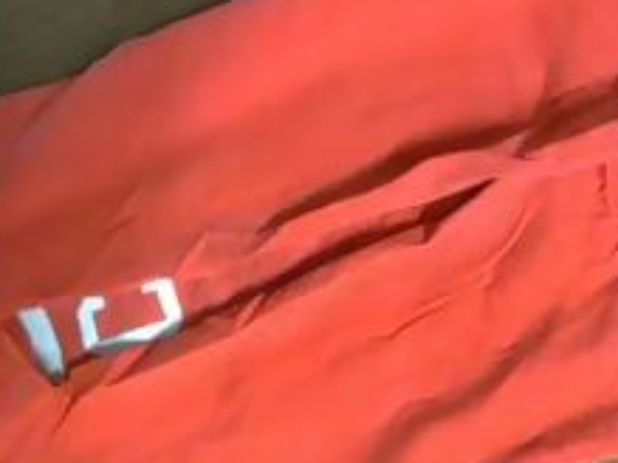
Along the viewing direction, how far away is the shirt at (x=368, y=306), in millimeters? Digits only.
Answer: 378
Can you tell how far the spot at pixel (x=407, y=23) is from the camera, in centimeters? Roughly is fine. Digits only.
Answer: 38
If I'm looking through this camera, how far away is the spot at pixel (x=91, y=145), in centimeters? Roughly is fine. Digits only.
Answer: 43
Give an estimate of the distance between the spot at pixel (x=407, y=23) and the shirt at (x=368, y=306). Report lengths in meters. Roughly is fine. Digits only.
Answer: 0.12
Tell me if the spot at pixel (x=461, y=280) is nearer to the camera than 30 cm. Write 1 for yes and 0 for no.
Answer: 0
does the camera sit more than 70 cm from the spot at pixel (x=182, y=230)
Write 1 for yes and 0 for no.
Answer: 0
